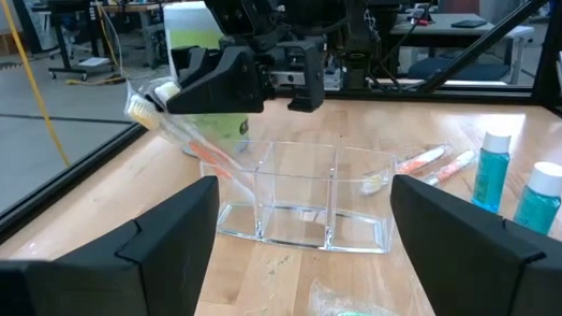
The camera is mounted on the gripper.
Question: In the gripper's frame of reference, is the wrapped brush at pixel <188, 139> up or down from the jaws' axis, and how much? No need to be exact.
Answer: You'd move 0.06 m down.

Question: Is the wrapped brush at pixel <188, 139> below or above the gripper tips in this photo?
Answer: In the photo, the wrapped brush at pixel <188, 139> is above the gripper tips.

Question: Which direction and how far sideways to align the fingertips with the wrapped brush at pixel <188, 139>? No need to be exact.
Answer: Maybe 0.08 m to the left.

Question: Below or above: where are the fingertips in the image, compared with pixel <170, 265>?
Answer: In the image, the fingertips are above pixel <170, 265>.

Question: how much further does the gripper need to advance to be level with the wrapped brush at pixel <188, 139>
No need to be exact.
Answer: 0.18 m ahead.

